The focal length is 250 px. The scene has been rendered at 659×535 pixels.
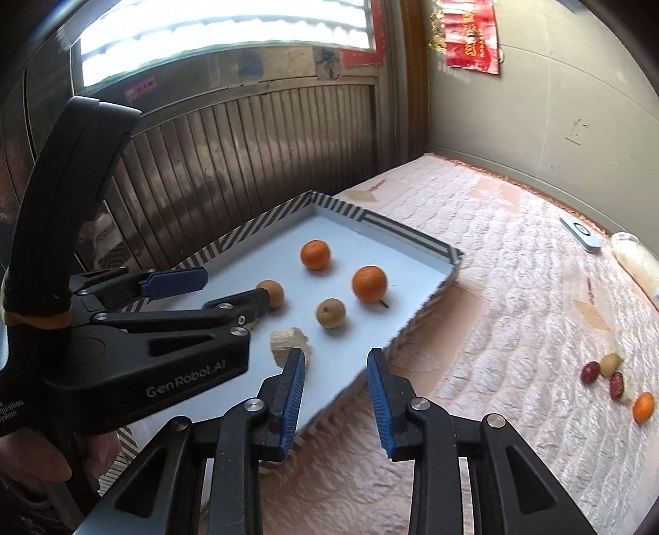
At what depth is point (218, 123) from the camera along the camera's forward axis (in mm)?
297

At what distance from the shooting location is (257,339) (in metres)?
0.214

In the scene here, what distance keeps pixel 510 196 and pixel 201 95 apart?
1.834 ft

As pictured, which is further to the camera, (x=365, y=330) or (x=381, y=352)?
(x=365, y=330)

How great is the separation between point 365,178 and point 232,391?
62.1 cm

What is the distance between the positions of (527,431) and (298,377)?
180 millimetres

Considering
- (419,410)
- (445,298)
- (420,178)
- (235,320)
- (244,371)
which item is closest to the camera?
(419,410)

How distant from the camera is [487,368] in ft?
0.563

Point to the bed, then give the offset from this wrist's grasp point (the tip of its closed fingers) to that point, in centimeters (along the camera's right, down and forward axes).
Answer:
(514, 288), offset (20.0, -4.2, 9.7)

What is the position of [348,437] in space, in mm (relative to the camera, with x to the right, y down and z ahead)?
(12, 98, 152)

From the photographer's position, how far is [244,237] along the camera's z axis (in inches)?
11.52

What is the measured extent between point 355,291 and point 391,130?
611mm

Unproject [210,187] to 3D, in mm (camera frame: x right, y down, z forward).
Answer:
(-192, -167, 346)

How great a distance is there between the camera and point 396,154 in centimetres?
66.6

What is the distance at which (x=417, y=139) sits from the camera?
2.134 ft

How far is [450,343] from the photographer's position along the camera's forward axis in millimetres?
193

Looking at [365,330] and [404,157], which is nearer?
[365,330]

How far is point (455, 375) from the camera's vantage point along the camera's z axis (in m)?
0.172
